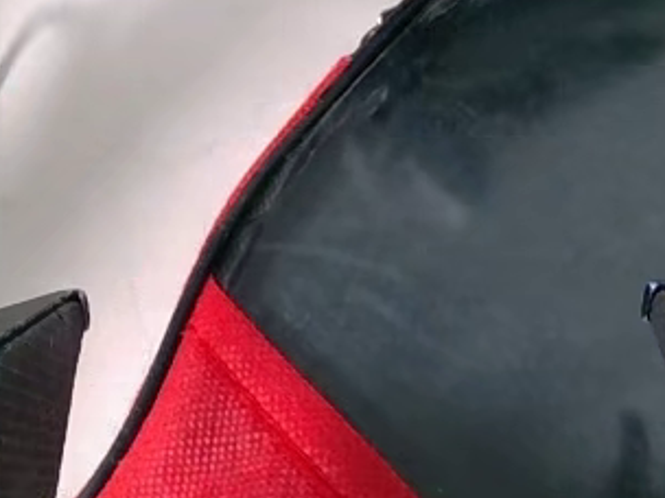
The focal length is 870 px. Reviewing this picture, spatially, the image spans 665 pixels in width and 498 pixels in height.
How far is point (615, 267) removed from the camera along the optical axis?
0.147 meters

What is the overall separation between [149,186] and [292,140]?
0.143 ft

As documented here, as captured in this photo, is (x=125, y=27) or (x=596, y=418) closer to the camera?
(x=596, y=418)

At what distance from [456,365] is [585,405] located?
0.074 ft

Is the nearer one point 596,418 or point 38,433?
point 38,433

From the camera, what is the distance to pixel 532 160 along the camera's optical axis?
0.163 meters

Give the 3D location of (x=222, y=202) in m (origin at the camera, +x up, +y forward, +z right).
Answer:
(0.011, 0.199, -0.026)

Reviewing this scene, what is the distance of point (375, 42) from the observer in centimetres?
18.8

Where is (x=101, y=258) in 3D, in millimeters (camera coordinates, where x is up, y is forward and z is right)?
(-2, 206, -56)

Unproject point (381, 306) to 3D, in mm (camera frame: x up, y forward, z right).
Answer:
(-11, 162, 9)

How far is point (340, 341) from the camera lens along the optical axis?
16.2cm

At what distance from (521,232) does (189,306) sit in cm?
6.5

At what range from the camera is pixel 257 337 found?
6.34 inches

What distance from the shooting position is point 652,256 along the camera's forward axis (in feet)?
0.477

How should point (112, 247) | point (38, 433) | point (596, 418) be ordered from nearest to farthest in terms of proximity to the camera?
point (38, 433) < point (596, 418) < point (112, 247)

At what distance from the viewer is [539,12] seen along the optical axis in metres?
0.174

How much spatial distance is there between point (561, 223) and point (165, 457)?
82 millimetres

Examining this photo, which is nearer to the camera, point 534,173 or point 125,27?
point 534,173

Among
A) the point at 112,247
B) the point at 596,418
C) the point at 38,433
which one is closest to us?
the point at 38,433

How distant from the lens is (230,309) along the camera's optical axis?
0.167 m

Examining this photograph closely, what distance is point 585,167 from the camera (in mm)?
158

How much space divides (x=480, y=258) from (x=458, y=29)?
0.173ft
